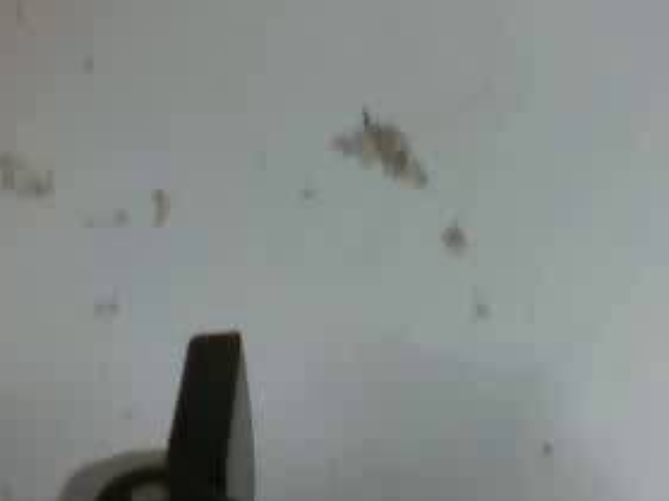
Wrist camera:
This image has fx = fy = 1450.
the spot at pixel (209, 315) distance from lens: 11.0 in
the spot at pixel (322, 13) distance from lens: 11.5 in
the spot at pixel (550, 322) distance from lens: 11.2 in
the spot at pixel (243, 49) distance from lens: 11.4 in
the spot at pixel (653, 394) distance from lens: 11.1 in
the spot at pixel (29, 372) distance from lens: 10.9 in
